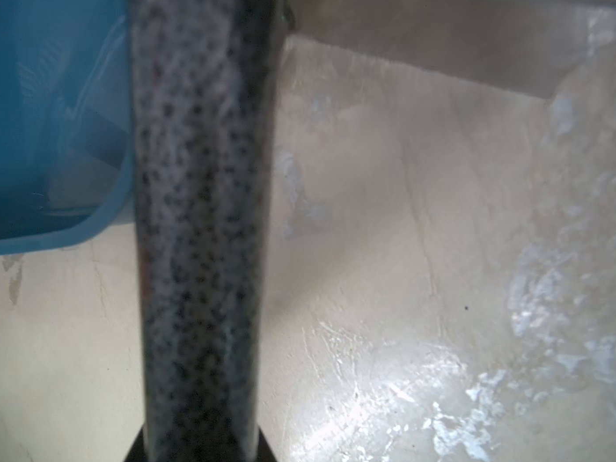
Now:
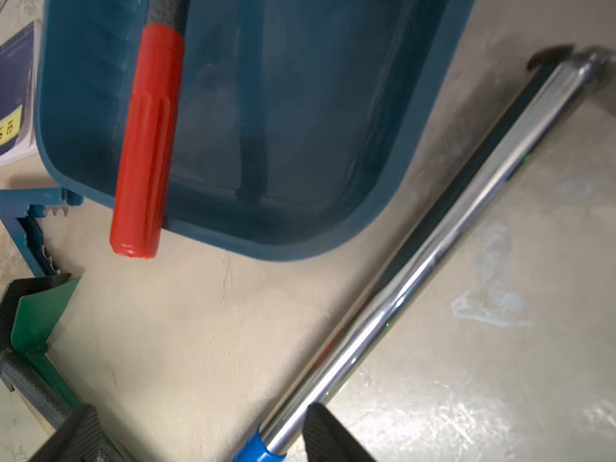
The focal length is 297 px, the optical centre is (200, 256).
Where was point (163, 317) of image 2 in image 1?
[58, 364]
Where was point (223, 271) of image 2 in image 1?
[98, 290]
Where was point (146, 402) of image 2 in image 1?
out of view
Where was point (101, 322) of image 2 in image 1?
[2, 399]
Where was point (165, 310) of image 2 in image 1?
[58, 355]
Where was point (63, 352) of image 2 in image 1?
out of view
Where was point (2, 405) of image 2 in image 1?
out of view
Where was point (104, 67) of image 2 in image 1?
out of view
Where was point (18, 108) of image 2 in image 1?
out of view
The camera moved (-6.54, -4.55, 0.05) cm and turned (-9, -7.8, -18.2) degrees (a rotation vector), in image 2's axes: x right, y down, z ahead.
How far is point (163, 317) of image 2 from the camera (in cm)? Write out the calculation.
Same point in image 1: (58, 364)
Lens distortion: small, but non-square pixels can throw off triangulation
Depth by eye ~ 27.8 cm
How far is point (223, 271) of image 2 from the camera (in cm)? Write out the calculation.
Same point in image 1: (98, 290)
Lens distortion: small
With the camera's turn undone = (98, 290) rotated by (9, 7.8, 18.2) degrees = (143, 217)
Shift in x = 143 - 223 = -80 px
Pixels from centre = 143 - 200 = -57 px
Depth = (focal length * move right - pixels from centre * move ahead) / shift = (297 * (-6.54) - (-57) * 0.05) / (-80) = (-1942.38 - (-2.85)) / (-80) = -1939.53 / (-80) = 24.2 cm
